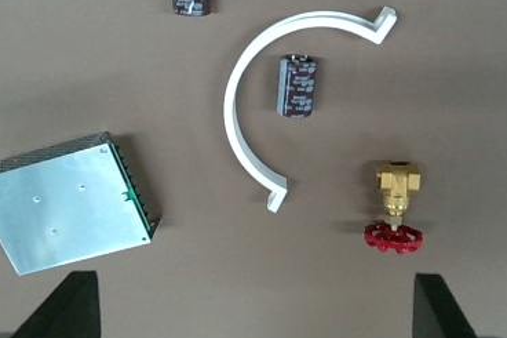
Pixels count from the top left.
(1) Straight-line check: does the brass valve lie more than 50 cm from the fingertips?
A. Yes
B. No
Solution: B. No
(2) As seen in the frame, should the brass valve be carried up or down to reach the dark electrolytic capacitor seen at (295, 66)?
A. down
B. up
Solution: B. up
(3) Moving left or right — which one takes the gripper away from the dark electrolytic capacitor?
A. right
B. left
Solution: B. left
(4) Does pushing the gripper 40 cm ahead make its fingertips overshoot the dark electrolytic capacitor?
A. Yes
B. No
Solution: A. Yes
